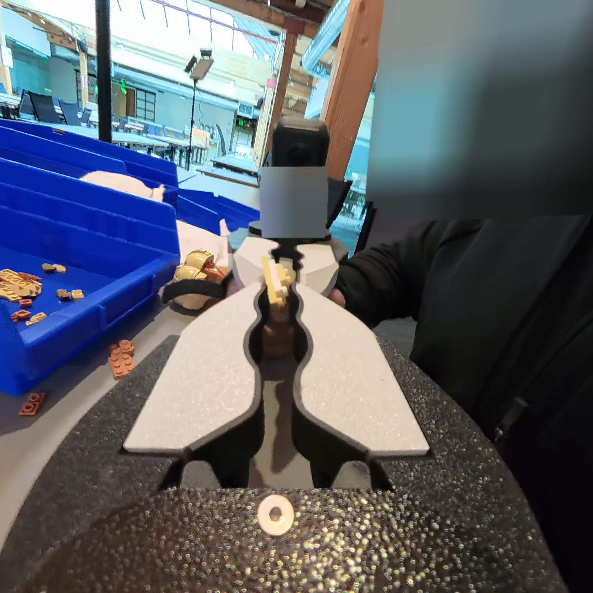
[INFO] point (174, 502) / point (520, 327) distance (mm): 250
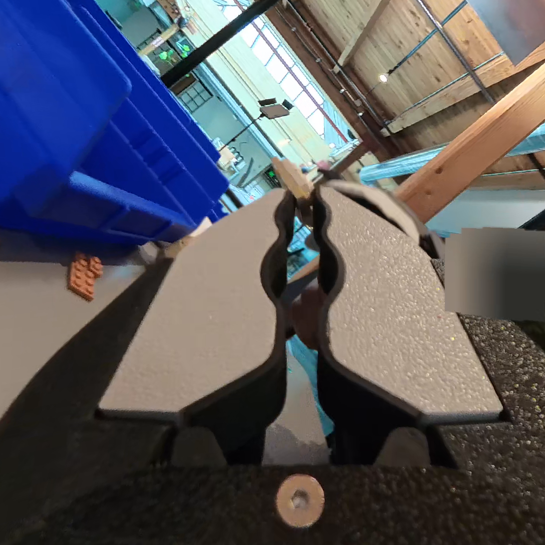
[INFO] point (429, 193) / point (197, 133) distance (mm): 1316
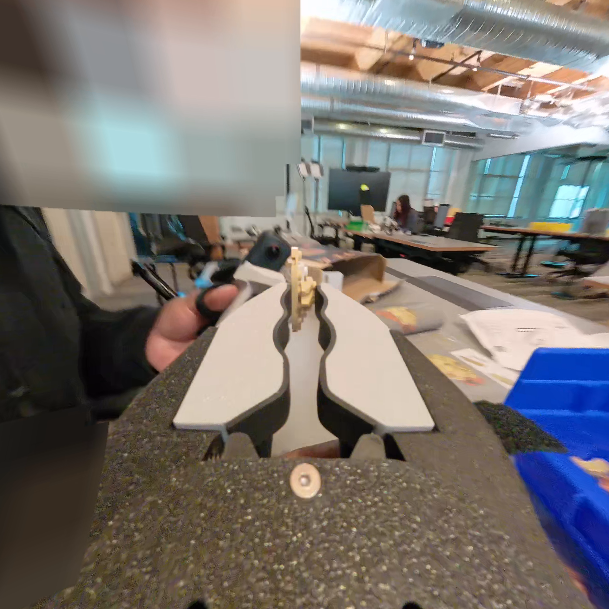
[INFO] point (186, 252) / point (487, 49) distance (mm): 3916
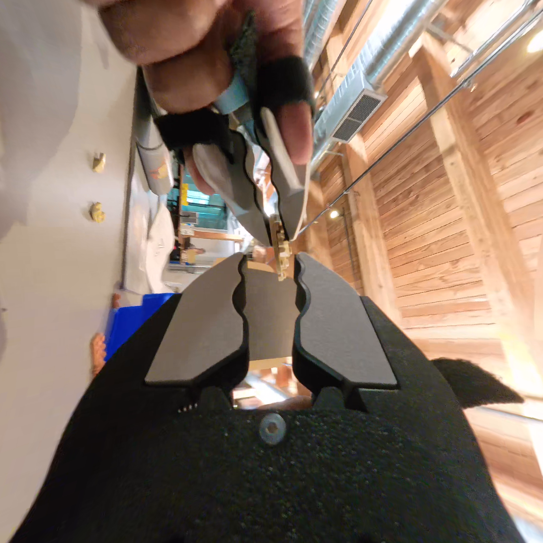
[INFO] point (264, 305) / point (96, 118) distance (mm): 622
